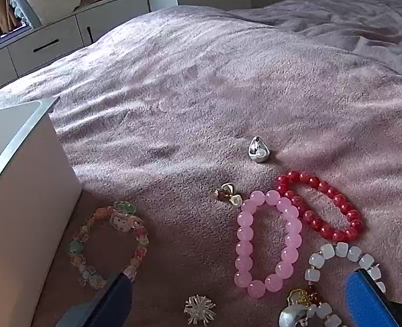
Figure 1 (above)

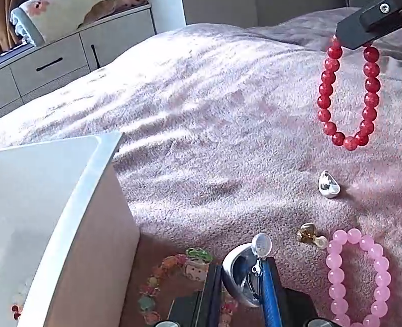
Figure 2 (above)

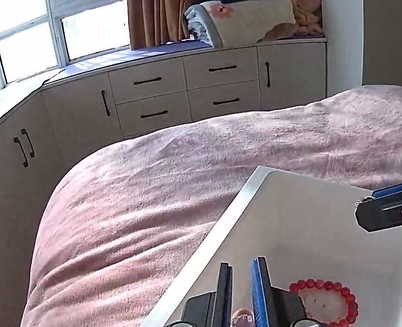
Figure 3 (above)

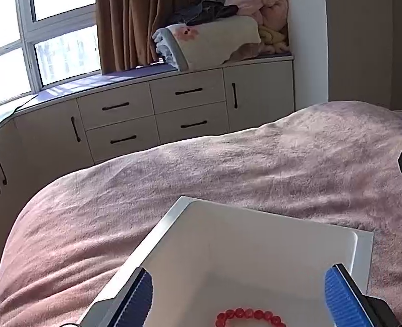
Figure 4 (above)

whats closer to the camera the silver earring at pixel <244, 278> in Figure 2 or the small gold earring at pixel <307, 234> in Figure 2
Should be the silver earring.
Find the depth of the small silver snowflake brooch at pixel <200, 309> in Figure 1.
Somewhere near 18.1 cm.
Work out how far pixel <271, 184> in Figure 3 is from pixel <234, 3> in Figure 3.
128.7 cm or so.
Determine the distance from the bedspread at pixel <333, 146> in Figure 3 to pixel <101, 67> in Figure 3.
Just about 122.7 cm.
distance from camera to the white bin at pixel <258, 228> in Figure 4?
The camera is 27.8 cm from the white bin at pixel <258, 228> in Figure 4.
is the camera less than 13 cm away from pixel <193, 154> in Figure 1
nope
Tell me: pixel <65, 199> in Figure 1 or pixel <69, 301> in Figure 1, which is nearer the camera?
That's pixel <69, 301> in Figure 1.
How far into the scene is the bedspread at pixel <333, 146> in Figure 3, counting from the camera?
About 48.4 cm from the camera.
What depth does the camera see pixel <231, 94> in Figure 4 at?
I'd estimate 152.0 cm.
